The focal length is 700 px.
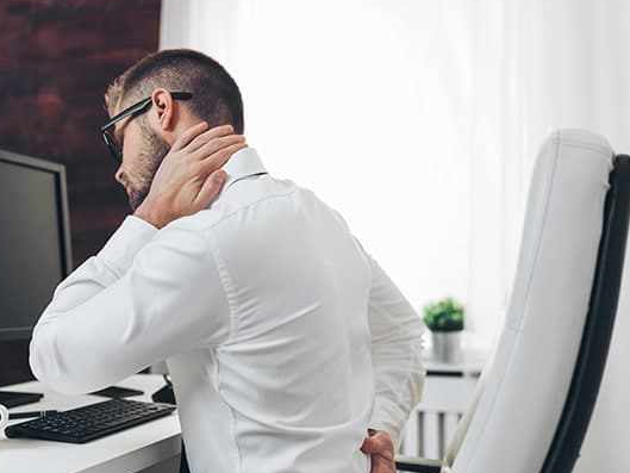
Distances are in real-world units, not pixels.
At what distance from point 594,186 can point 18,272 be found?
1.19 m

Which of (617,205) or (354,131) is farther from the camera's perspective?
(354,131)

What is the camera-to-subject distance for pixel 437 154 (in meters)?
2.07

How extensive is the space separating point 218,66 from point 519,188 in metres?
1.08

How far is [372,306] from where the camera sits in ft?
3.89

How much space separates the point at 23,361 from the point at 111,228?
524mm

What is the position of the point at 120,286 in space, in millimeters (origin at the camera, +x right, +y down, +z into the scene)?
(-228, 59, 816)

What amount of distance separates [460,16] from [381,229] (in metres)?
0.66

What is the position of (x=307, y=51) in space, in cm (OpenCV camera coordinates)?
(-2, -57, 217)

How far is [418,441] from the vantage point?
6.39 feet

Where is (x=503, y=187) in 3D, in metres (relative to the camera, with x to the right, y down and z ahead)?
(0.51, -0.13, 1.93)

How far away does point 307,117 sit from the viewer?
2.16 m

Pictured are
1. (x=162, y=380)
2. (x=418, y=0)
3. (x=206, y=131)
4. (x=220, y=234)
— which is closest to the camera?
(x=220, y=234)

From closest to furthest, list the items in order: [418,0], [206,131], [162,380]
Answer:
[206,131] < [162,380] < [418,0]

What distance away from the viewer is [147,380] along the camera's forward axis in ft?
5.58

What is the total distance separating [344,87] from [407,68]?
196 mm

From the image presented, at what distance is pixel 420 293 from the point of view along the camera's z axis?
2051 mm

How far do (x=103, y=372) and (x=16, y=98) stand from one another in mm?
1791

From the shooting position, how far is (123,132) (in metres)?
1.13

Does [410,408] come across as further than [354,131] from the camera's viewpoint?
No

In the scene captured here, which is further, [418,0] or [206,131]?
[418,0]

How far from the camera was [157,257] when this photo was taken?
0.80 m

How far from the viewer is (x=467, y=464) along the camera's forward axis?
2.20ft
